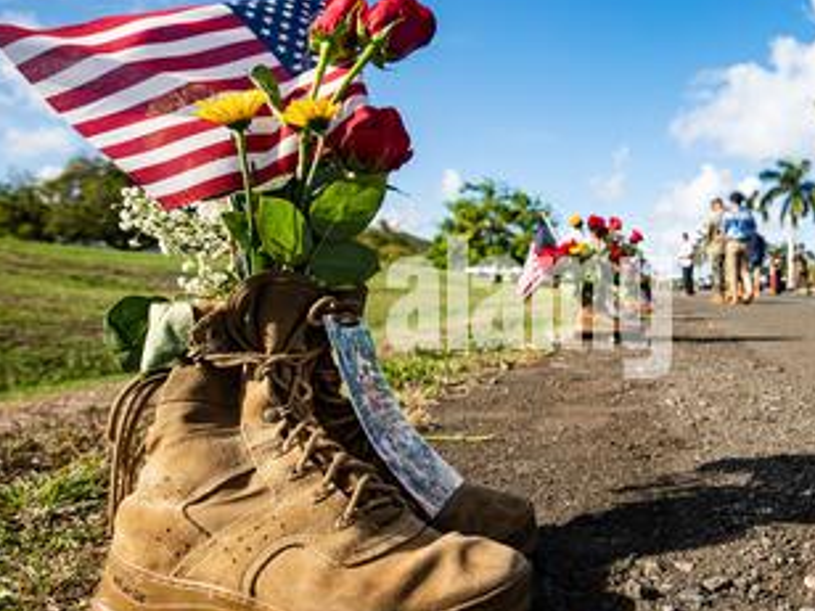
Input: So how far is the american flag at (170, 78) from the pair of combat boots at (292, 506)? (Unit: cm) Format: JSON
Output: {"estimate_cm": 35.1}
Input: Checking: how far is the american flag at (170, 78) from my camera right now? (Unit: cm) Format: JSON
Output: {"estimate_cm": 87.9}
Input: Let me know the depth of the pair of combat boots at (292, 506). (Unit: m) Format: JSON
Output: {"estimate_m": 0.781}
